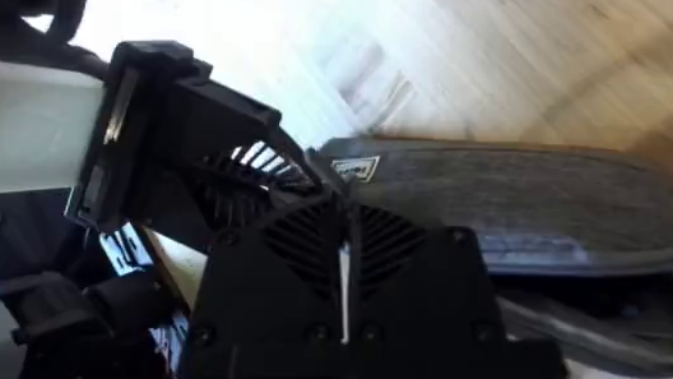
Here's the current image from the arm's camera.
How much more distant than the surface at (648, 161) is the surface at (458, 56) (meters)? -> about 0.053 metres
From the camera, how far is the surface at (204, 55) (meters)? -> about 0.412 metres
Based on this photo, what's the distance between the surface at (204, 55) and the surface at (648, 161) (meters)? -> about 0.344 metres
If I'm looking through this camera, how far away is the surface at (156, 204) (meters)? -> about 0.248 metres
Tell me how far it is between the surface at (553, 104) and the surface at (612, 96). (in meters) -> about 0.029 metres
The surface at (612, 96) vs the surface at (330, 96), which is nearer the lens? -> the surface at (612, 96)
What's the depth to the surface at (553, 104) (meters)? -> about 0.259 metres
Kindly provide the distance between the surface at (330, 96) and the surface at (156, 204). (in meters) -> about 0.153 metres
